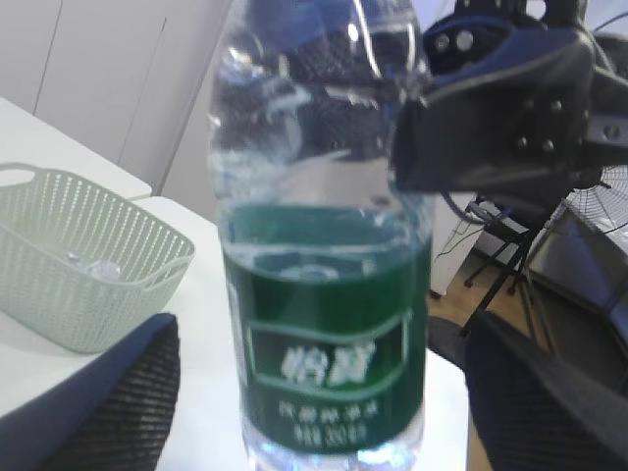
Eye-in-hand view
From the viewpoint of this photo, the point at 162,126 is 187.6 centimeters away.
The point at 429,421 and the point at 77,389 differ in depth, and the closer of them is the point at 77,389.
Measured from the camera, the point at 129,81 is 158.9 centimeters away.
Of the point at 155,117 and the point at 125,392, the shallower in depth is the point at 125,392.
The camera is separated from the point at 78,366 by 44.0 centimeters.
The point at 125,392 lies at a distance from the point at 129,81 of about 167.6 centimeters.
